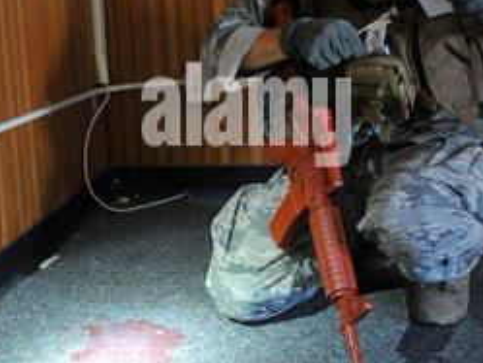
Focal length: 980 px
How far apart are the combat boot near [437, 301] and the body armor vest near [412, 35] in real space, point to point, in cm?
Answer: 55.9 cm
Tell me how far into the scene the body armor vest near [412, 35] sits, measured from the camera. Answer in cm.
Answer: 202.4 cm
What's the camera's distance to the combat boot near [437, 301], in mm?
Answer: 2068 mm
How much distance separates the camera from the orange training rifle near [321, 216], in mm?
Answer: 1877 mm
